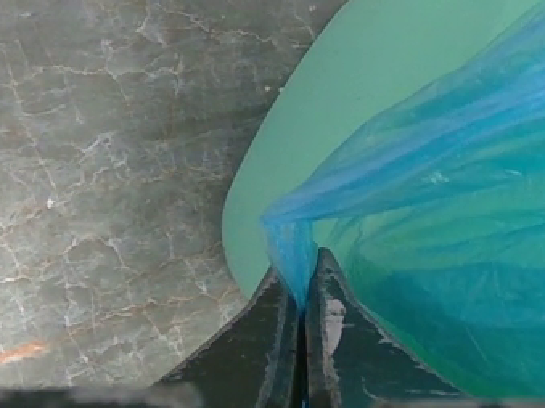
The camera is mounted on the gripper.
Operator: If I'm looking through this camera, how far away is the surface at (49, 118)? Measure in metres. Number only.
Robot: 0.315
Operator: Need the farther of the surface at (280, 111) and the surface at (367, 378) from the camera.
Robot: surface at (280, 111)
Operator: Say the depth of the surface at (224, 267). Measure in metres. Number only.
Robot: 0.342
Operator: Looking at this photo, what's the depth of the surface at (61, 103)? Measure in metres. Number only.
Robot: 0.316
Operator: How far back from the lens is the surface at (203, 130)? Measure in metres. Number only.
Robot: 0.335
